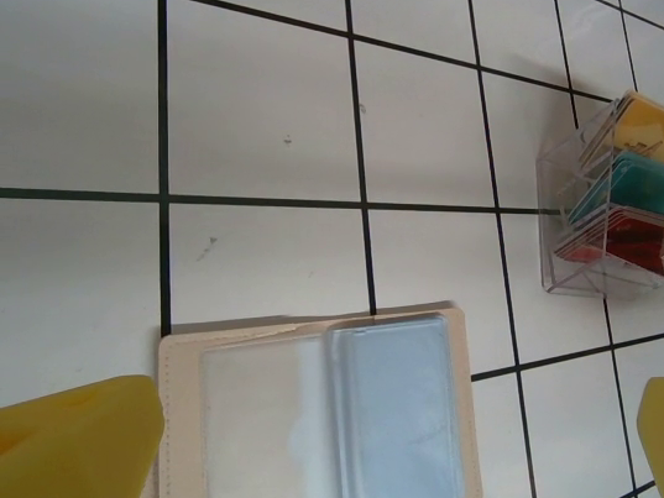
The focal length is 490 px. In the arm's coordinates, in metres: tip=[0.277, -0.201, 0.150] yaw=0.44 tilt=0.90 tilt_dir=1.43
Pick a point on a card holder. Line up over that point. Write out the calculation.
Card holder: at (252, 429)
Going straight down, the gripper lands at: (213, 373)
Error right in the image ≈ 0.018 m
Error up in the image ≈ -0.023 m
Image right, in the arm's axes = (cos(yaw), sin(yaw)) = (cos(0.44), sin(0.44)) = (0.905, 0.426)
Image up, in the arm's axes = (-sin(yaw), cos(yaw)) = (-0.426, 0.905)
Move = error right × image right + error up × image up = 0.018 × (0.905, 0.426) + (-0.023) × (-0.426, 0.905) = (0.026, -0.013) m
Target = tip + move = (0.277, -0.201) + (0.026, -0.013) = (0.303, -0.214) m
Distance to move = √(0.026² + (-0.013)²) = 0.029 m
Lined up already (within 0.02 m)? 0.029 ≥ 0.02, so no
